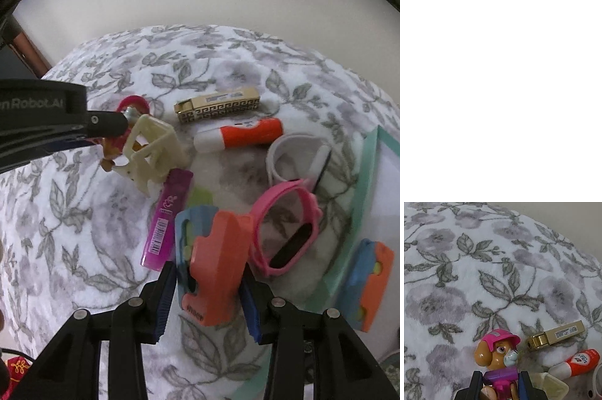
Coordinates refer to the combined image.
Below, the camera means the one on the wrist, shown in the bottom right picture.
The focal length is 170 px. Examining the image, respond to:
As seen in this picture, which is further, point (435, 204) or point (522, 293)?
point (435, 204)

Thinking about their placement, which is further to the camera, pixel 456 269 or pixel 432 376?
pixel 456 269

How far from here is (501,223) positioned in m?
0.29

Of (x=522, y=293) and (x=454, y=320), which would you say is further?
(x=522, y=293)

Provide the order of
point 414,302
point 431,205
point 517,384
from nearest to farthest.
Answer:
1. point 517,384
2. point 414,302
3. point 431,205

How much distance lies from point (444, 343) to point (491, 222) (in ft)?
0.78

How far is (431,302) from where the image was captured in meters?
0.18

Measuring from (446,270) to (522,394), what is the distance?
17.5 cm

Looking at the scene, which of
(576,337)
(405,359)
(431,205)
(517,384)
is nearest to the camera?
(517,384)

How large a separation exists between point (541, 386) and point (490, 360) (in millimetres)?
46

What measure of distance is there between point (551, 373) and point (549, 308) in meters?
0.09

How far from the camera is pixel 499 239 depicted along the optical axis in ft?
0.87

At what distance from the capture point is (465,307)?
0.607ft

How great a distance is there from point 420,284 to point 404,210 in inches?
8.75

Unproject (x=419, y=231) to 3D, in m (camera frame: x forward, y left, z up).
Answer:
(0.237, 0.138, 0.126)

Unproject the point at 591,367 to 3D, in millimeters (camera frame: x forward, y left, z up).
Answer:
(168, -110, -76)

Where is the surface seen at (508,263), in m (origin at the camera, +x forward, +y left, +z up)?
(0.233, -0.008, 0.054)

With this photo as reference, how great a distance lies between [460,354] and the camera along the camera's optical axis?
0.16 m

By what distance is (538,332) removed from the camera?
0.19 meters

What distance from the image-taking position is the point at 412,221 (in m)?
0.25

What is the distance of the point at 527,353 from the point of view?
6.90 inches

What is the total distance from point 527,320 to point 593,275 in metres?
0.19

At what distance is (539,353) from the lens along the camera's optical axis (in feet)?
0.59
